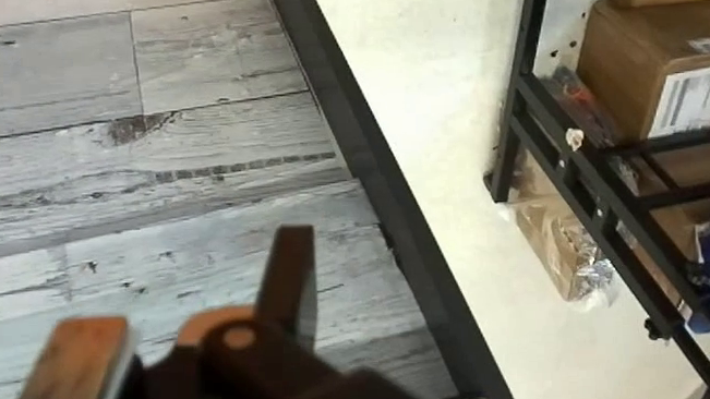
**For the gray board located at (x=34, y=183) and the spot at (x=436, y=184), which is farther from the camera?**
The spot at (x=436, y=184).

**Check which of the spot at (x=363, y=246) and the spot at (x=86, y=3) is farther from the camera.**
The spot at (x=86, y=3).

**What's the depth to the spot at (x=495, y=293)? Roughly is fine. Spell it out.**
One hundred ninety centimetres.

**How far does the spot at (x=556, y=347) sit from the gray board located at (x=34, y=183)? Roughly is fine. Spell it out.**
One hundred eighty-nine centimetres.

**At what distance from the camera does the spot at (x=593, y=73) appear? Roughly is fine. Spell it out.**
One hundred forty-four centimetres.

